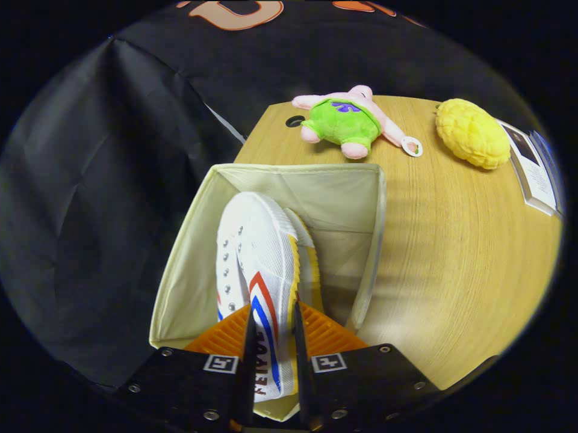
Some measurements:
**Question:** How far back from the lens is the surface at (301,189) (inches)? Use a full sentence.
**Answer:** Measured from the camera, the surface at (301,189) is 9.1 inches away.

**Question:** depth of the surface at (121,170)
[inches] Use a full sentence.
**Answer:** The distance from the camera to the surface at (121,170) comes out to 19.6 inches.

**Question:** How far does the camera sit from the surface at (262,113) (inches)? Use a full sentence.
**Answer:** The z-distance from the camera to the surface at (262,113) is 31.3 inches.

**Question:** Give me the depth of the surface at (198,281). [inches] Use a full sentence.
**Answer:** The camera sees the surface at (198,281) at a depth of 8.8 inches.

